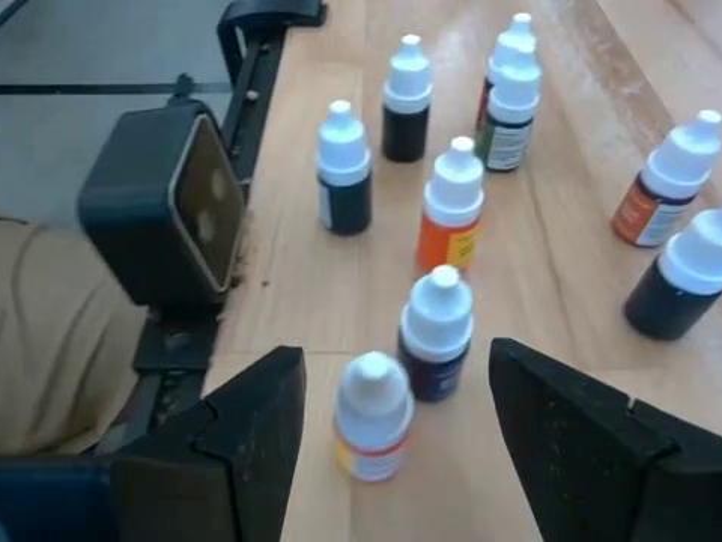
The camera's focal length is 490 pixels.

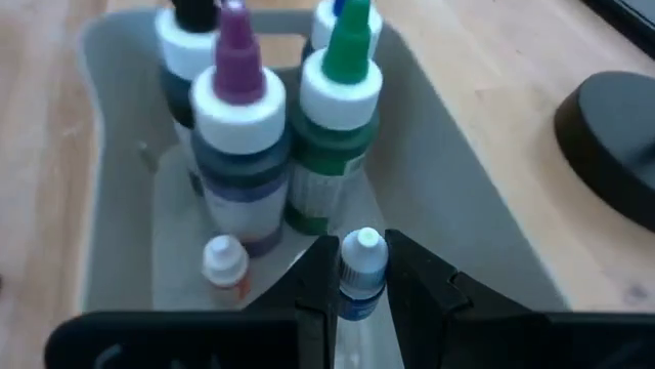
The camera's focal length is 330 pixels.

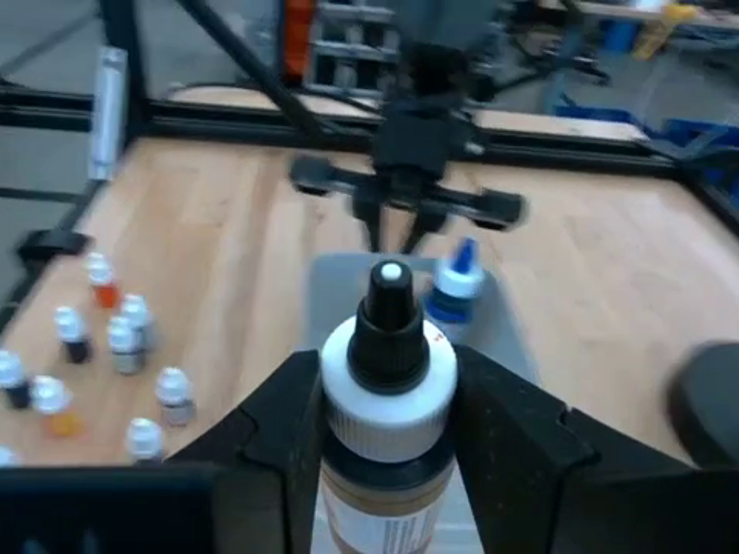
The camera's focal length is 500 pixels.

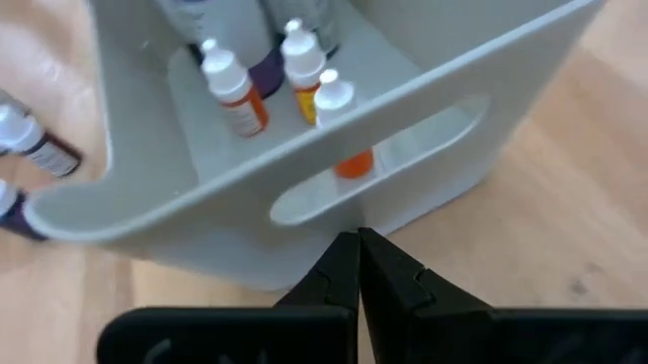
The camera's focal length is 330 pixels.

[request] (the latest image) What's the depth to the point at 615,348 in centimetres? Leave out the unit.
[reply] 3.7
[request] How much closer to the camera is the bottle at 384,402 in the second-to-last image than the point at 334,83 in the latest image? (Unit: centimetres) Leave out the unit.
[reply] 2.5
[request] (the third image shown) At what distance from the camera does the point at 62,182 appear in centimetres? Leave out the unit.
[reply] 191.5
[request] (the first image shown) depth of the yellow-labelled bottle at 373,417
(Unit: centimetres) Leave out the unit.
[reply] 10.2
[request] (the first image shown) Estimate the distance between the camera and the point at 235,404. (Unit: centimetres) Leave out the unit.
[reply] 7.3
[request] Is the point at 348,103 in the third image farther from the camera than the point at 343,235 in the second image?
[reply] yes
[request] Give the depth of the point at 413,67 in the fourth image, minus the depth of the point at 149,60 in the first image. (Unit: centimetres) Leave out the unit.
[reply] -176.4
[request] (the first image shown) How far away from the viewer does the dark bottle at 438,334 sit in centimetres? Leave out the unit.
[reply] 11.5
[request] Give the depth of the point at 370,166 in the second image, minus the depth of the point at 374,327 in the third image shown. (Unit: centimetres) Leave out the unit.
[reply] 12.3
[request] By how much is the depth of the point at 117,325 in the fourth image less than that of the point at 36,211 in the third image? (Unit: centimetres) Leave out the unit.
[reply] 170.8
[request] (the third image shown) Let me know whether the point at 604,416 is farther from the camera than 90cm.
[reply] no
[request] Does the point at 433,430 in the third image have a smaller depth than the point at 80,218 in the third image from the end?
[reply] yes
